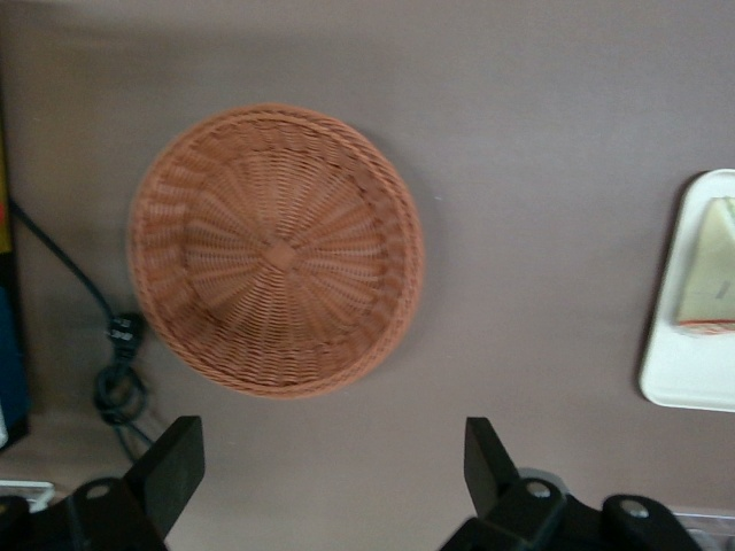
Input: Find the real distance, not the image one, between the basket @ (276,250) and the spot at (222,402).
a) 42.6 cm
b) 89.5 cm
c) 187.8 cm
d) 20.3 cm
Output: d)
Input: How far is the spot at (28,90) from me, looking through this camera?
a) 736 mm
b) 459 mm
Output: b)
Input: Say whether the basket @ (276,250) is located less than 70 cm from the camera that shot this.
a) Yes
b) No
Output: a)
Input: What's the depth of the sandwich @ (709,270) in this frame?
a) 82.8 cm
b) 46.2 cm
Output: b)
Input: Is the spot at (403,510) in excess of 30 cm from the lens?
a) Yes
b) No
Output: a)
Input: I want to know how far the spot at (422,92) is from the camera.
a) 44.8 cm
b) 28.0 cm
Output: a)
